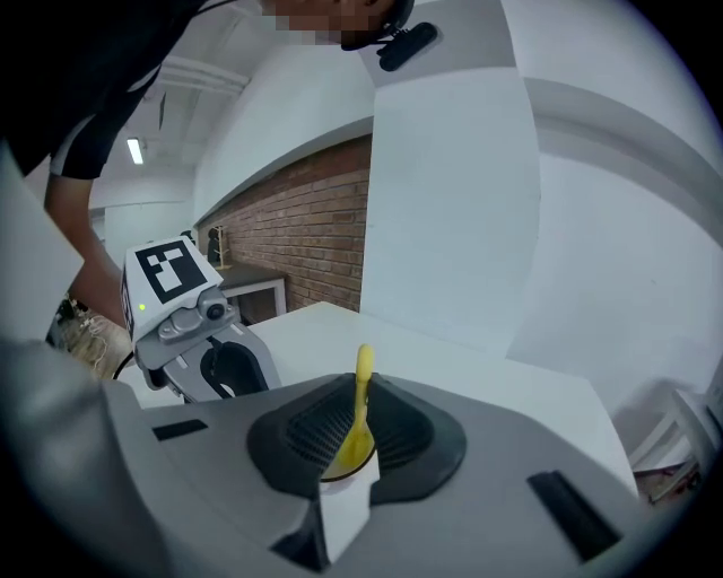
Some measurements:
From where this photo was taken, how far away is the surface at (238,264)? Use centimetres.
128.4
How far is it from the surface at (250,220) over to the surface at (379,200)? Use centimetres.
130.2
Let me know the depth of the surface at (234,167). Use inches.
39.9
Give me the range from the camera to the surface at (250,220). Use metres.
1.206
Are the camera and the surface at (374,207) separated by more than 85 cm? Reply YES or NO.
NO
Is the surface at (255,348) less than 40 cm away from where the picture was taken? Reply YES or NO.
YES
